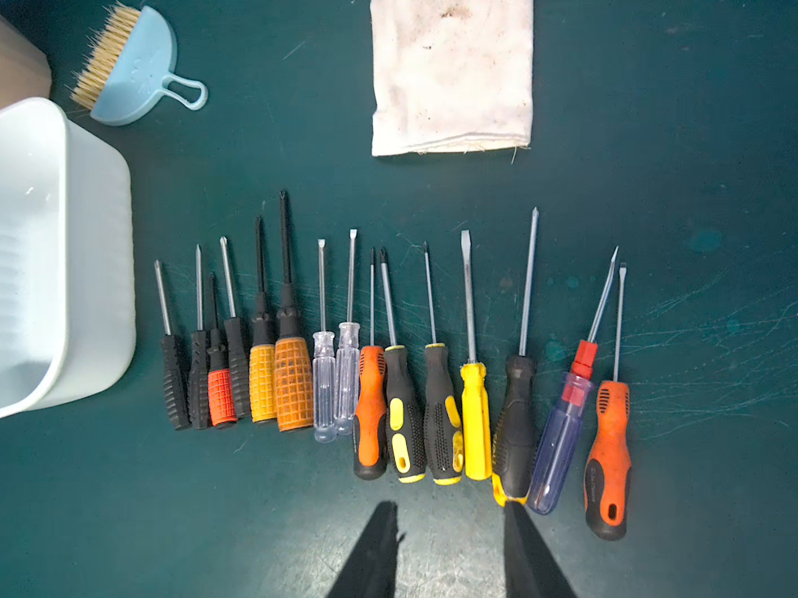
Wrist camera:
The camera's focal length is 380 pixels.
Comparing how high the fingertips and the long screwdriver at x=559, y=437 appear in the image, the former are lower.
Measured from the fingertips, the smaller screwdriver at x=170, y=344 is 32.5 cm away.
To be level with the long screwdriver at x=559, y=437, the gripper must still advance 12.0 cm.
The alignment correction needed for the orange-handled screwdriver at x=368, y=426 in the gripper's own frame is 5.4 cm left and 8.4 cm down.
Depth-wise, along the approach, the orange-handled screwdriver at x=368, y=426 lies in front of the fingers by 13.8 cm.
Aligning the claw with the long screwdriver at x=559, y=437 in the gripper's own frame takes 6.9 cm right and 7.6 cm down.
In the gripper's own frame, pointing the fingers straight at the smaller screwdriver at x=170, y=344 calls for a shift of 23.4 cm left and 6.8 cm down.
